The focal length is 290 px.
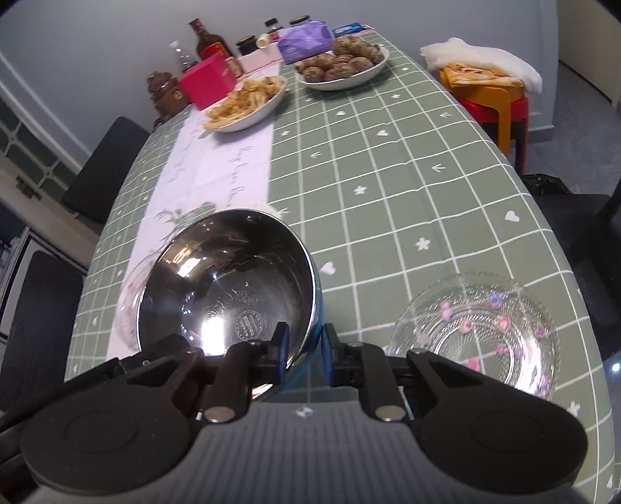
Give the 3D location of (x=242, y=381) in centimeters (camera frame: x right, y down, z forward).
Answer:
(-1.7, 3.2, 7.1)

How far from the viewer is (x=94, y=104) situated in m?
0.804

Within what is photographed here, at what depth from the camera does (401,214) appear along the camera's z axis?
0.953 feet

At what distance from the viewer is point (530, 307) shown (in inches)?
7.49

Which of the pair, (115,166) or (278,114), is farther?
(115,166)

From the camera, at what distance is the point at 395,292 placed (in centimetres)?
25.3

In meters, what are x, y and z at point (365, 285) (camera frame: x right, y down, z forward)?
(0.055, 0.022, 0.269)

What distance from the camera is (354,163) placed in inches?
14.07

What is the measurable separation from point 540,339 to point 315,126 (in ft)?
1.391

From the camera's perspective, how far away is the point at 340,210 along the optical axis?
326 mm

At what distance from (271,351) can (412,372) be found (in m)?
0.049

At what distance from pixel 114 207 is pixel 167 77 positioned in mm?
478

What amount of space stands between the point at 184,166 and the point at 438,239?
51.5 centimetres

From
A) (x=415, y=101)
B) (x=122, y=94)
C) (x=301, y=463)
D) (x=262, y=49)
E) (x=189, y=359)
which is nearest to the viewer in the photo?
(x=301, y=463)

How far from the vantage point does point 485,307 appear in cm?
21.0

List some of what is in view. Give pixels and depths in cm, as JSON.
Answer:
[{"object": "steel bowl", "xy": [229, 287], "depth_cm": 18.9}, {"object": "table", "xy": [388, 186], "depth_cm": 31.6}]

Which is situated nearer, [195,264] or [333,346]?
[333,346]

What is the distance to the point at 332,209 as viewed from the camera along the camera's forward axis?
1.088 ft
